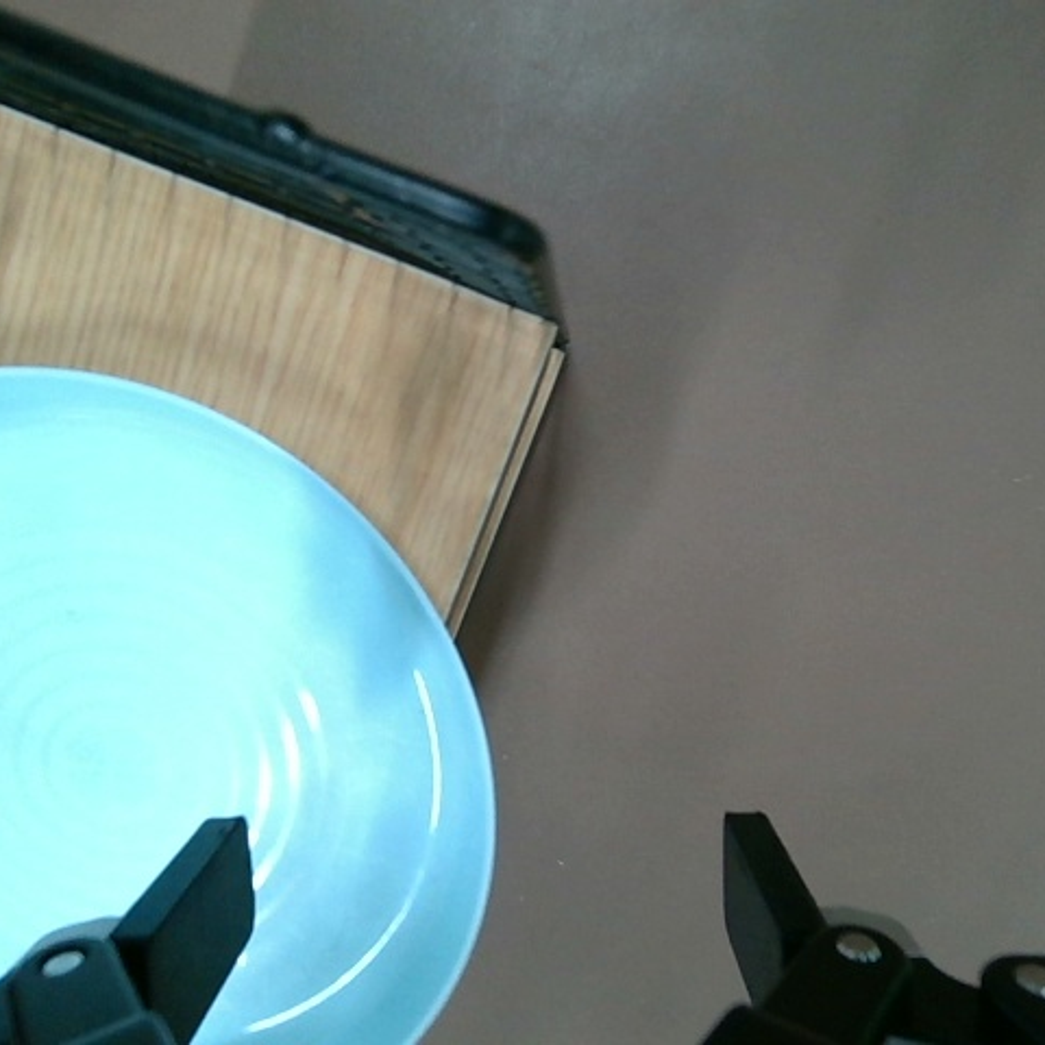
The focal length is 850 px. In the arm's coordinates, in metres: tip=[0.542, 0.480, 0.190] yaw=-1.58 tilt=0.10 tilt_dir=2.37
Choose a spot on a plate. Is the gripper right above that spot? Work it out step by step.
Plate: at (103, 697)
Where the gripper would land: (496, 795)
Gap right in the image ≈ -0.089 m
Gap up in the image ≈ 0.017 m
Image right, in the arm's axes = (cos(yaw), sin(yaw)) = (cos(-1.58), sin(-1.58)) = (-0.009, -1.000)
Image up, in the arm's axes = (-sin(yaw), cos(yaw)) = (1.000, -0.009)
Move = gap right * image right + gap up * image up = -0.089 * (-0.009, -1.000) + 0.017 * (1.000, -0.009) = (0.018, 0.089) m
New position = tip + move = (0.542, 0.480) + (0.018, 0.089) = (0.560, 0.569) m
Distance to move = sqrt(0.018^2 + 0.089^2) = 0.091 m
Lined up (within 0.02 m)? 0.091 >= 0.02, so no
